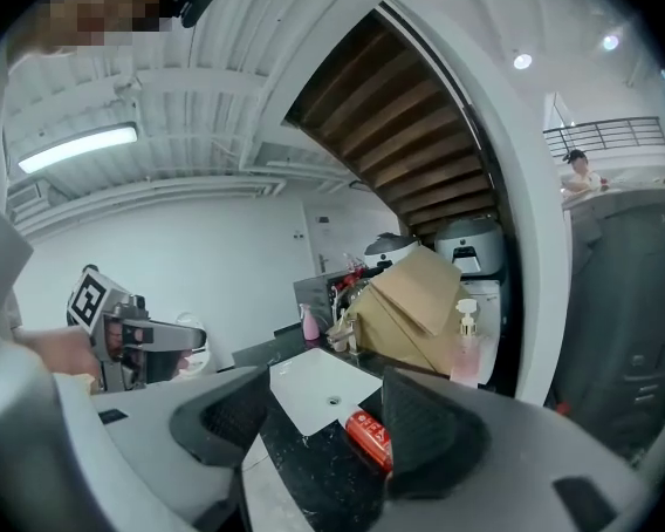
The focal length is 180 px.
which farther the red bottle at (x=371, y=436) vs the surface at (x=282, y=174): surface at (x=282, y=174)
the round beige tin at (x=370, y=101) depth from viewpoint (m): No round beige tin in this image.
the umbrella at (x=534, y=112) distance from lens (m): Not in this picture.
